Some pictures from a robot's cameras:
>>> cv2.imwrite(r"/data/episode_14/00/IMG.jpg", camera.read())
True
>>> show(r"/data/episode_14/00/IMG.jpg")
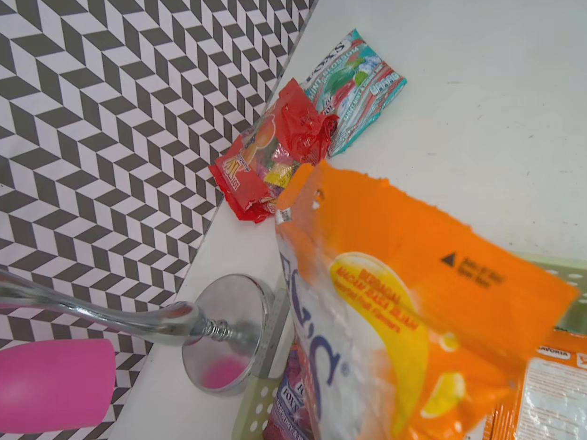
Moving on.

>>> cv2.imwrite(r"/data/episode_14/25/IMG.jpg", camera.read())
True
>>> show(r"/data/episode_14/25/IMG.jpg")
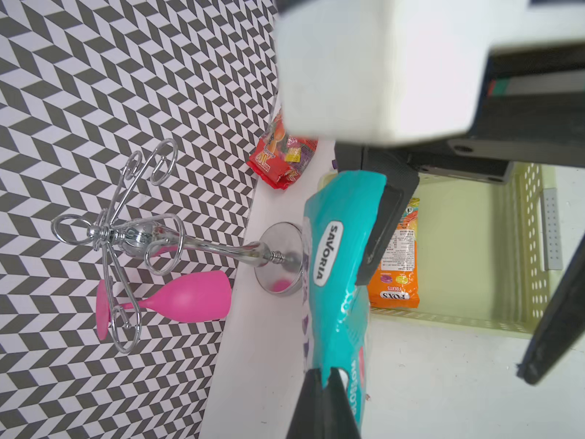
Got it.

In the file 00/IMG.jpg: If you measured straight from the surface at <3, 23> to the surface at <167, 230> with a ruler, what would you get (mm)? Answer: 250 mm
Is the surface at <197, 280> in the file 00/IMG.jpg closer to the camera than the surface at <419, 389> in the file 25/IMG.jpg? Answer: no
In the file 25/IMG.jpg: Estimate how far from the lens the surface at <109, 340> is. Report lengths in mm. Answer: 440 mm
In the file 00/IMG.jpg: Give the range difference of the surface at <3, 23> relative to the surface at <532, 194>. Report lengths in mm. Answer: 74 mm
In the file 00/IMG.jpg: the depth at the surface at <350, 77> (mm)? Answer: 440 mm
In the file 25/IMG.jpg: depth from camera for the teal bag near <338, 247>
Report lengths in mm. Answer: 102 mm
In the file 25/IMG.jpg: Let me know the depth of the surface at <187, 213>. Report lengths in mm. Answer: 531 mm
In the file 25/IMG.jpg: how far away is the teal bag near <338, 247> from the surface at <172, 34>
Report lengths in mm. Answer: 560 mm
